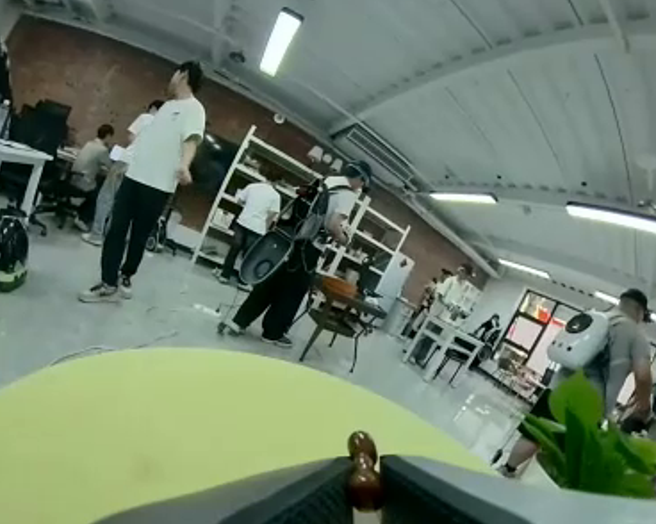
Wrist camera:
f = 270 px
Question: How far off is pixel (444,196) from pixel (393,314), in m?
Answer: Approximately 2.005 m.

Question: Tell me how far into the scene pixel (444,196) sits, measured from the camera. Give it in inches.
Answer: I'd say 135.3 in.

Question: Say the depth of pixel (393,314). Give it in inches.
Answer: Approximately 168.1 in.

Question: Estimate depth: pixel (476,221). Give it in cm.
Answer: About 423.4 cm from the camera.

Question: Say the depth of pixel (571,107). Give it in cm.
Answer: That's 150.8 cm.

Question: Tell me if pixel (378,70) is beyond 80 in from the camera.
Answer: yes

